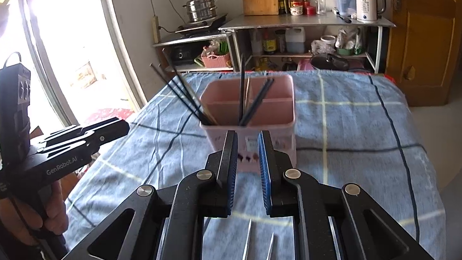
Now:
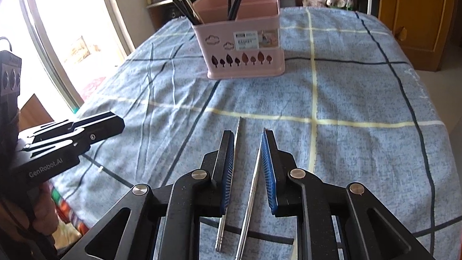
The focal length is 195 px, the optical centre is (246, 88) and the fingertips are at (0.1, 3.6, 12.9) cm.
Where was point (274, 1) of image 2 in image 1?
[289, 99]
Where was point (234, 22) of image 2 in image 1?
[246, 128]
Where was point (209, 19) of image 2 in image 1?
[218, 112]
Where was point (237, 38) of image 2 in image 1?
[249, 141]
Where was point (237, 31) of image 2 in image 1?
[249, 135]
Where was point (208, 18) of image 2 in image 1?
[218, 112]
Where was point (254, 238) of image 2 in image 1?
out of view
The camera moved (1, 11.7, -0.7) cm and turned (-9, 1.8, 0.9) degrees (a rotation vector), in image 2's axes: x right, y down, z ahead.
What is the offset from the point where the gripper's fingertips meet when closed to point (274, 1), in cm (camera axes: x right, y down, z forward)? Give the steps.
Match in image 1: (289, 99)
Lens distortion: too large to triangulate
Depth: about 30.3 cm
Right of the camera: about 4.7 cm
Down from the camera: about -14.6 cm
From the fingertips = (right, down, depth) - fingertips = (4.7, -14.6, 30.3) - (0.1, 3.6, 12.9) = (4.6, -18.2, 17.4) cm
Between the fingers? no
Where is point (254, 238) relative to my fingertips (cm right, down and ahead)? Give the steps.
Match in image 1: out of view, so can't triangulate
Depth: about 14.7 cm
Right of the camera: about 0.8 cm
Down from the camera: about 14.6 cm
From the fingertips = (right, down, depth) - fingertips = (0.8, 14.6, 14.7) - (0.1, 3.6, 12.9) = (0.7, 11.0, 1.8) cm
Between the fingers? no
